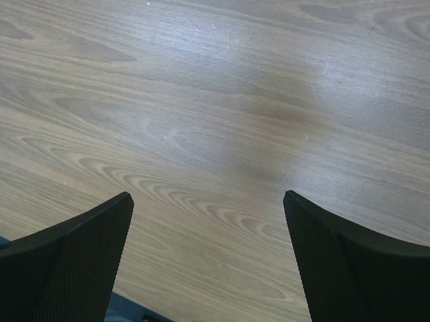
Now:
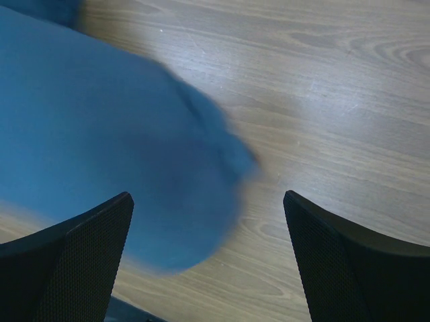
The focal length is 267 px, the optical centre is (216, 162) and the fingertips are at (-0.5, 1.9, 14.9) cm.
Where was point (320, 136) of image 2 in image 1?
[333, 130]
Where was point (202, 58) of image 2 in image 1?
[196, 37]
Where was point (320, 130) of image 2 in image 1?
[333, 123]
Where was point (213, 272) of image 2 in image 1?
[212, 271]
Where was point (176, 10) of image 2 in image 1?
out of view
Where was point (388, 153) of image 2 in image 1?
[411, 150]
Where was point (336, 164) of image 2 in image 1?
[350, 161]
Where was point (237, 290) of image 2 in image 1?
[236, 291]
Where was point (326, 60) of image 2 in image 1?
[343, 38]
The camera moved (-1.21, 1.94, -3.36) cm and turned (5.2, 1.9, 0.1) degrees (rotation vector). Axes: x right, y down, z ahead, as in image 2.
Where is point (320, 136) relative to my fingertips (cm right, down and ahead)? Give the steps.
In image 1: (333, 130)
Lens distortion: small
Without the rotation = (333, 130) rotated by (-5.2, -1.9, -0.1) degrees = (322, 154)
Disparity in y = 154 - 136 = 18 px
Pixels from centre = 154 - 162 = -8 px
Depth = (focal length * move down - pixels from centre * move ahead) / disparity = (267 * 1.94 - (-8) * (-3.36)) / 18 = (517.98 - 26.88) / 18 = 491.1 / 18 = 27.3 cm
Right of the camera ≈ 10.8 cm
Down from the camera ≈ -2.7 cm
Offset = (right, down, depth) - fingertips = (10.8, -2.7, 27.3) - (-0.5, 1.9, 14.9) = (11.3, -4.6, 12.4) cm
Between the fingers? no
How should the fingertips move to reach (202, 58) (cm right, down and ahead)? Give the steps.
In image 1: (196, 37)
Lens distortion: small
Without the rotation = (196, 37) rotated by (-5.2, -1.9, -0.1) degrees = (188, 65)
Disparity in x = 188 - 202 = -14 px
Pixels from centre = 188 - 216 = -28 px
Depth = (focal length * move right - pixels from centre * move ahead) / disparity = (267 * (-1.21) - (-28) * (-3.36)) / (-14) = (-323.07 - 94.08) / (-14) = -417.15 / (-14) = 29.8 cm
Right of the camera = (x - centre x) * depth / focal length = (202 - 216) * 29.8 / 267 = -1.6 cm
Down from the camera = (y - centre y) * depth / focal length = (58 - 162) * 29.8 / 267 = -11.6 cm
Offset = (right, down, depth) - fingertips = (-1.6, -11.6, 29.8) - (-0.5, 1.9, 14.9) = (-1.1, -13.5, 14.9) cm
Between the fingers? no
